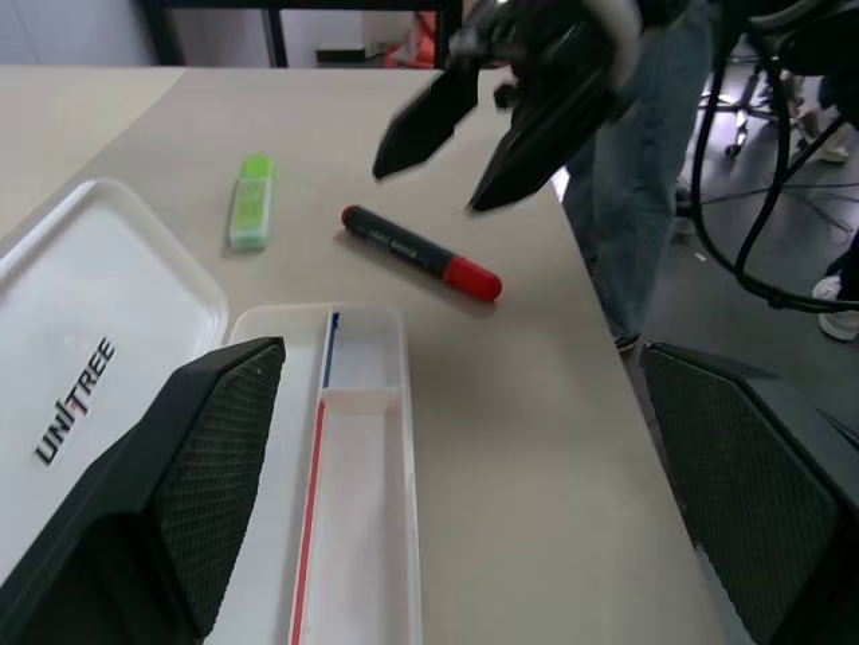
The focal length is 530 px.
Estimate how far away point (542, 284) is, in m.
0.326
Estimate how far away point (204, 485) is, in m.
0.068
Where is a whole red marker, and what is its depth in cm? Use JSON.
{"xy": [420, 253], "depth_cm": 31.8}
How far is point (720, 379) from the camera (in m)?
0.078
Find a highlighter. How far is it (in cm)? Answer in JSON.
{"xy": [251, 202], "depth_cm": 36.4}
